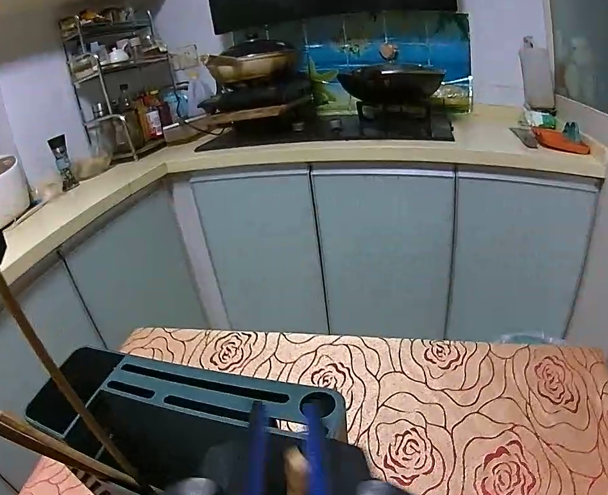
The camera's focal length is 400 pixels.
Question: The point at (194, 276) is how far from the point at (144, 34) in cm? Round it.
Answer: Straight line: 101 cm.

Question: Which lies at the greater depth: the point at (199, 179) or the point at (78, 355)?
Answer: Farther: the point at (199, 179)

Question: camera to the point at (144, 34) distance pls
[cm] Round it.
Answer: Estimated at 134 cm.

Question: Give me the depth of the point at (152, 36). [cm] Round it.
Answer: It's 136 cm away.

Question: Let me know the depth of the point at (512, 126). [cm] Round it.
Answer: 110 cm.

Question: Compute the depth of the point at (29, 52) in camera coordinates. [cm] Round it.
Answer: About 95 cm from the camera.

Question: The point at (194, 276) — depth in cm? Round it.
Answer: 129 cm from the camera.

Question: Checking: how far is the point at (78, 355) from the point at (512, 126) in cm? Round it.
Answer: Close to 127 cm.

